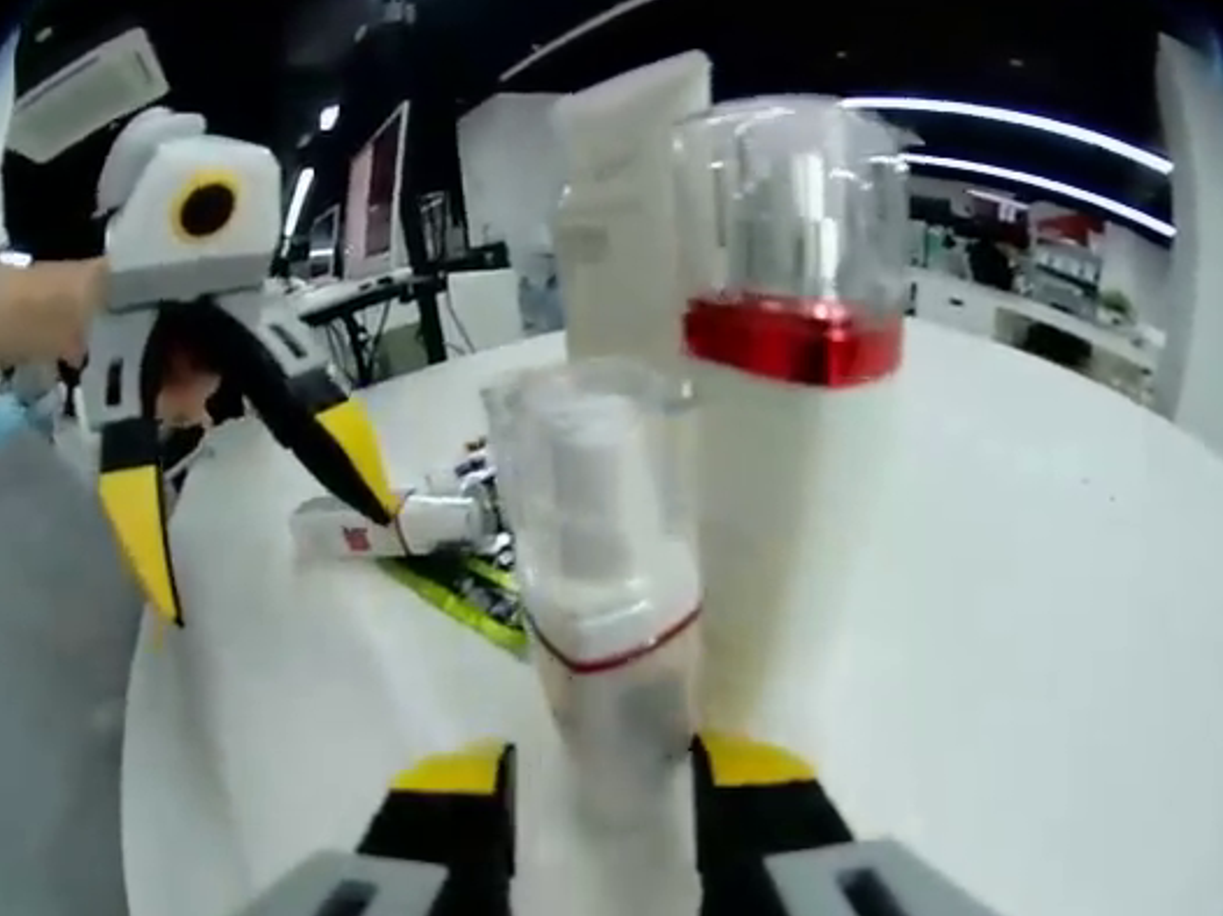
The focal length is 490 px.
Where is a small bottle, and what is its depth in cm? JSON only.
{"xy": [591, 440], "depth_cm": 6.6}
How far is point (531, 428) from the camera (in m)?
0.07
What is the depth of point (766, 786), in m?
0.09
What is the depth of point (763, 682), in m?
0.11
